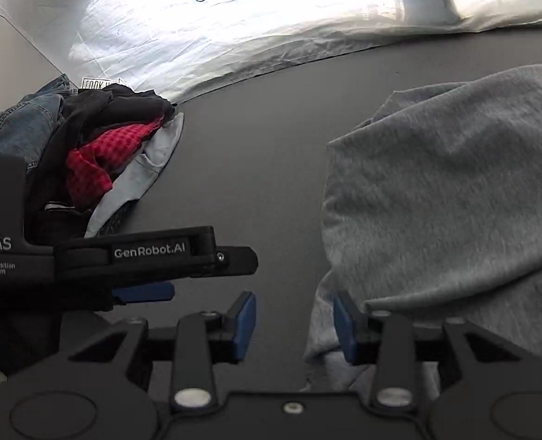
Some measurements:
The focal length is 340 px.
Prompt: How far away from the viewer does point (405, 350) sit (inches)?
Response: approx. 2.9 in

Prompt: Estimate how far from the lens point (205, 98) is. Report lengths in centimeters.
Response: approx. 70.4 cm

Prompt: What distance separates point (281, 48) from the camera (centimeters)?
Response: approx. 56.1 cm

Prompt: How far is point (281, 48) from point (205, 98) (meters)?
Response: approx. 0.218 m

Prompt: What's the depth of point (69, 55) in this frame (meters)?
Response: approx. 0.708 m

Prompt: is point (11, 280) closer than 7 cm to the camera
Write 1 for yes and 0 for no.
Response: 0

